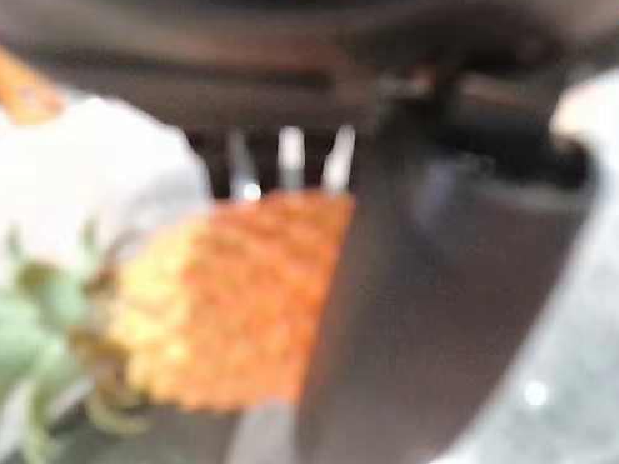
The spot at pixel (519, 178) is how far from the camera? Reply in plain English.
It's 2.4 inches away.
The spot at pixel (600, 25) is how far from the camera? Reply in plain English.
It's 2.4 inches away.
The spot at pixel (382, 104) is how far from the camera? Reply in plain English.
It's 2.7 inches away.
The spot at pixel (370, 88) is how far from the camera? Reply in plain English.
It's 2.6 inches away.
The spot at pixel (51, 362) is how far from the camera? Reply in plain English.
It's 5.3 inches away.
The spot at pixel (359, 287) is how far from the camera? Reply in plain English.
It's 3.1 inches away.
